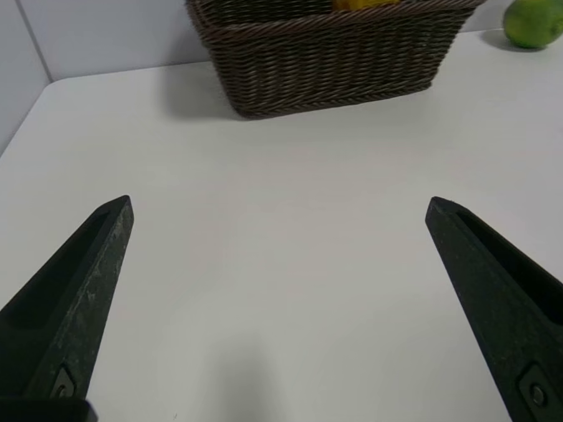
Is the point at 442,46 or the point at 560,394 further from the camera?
the point at 442,46

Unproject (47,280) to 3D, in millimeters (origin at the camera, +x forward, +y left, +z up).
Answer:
(79, 49, -14)

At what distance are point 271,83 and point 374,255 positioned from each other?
21.4 centimetres

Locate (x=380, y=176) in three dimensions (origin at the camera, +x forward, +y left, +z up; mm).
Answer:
(369, -87, 31)

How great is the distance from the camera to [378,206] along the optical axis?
34.1 centimetres

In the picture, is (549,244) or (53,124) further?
(53,124)

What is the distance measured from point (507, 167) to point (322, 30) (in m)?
0.21

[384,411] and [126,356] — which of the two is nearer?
[384,411]

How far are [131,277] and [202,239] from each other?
0.06 meters

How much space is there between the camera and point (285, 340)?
0.828 ft

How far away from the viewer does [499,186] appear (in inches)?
14.00

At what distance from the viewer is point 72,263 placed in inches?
3.34

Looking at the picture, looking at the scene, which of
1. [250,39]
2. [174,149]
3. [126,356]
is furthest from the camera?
[174,149]

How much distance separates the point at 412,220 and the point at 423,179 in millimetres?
54

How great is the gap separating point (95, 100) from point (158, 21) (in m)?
0.14

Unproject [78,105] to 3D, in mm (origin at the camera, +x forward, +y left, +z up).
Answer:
(494, 262, 137)

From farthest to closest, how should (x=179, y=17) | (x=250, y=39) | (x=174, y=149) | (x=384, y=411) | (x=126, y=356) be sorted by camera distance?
1. (x=179, y=17)
2. (x=174, y=149)
3. (x=250, y=39)
4. (x=126, y=356)
5. (x=384, y=411)

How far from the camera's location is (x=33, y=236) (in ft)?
1.06

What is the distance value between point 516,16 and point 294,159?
14.86 inches

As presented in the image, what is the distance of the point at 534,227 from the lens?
320 millimetres

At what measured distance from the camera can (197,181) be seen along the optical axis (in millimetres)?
372

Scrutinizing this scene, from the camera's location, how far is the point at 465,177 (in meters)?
0.36

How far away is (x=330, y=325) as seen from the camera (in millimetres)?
260
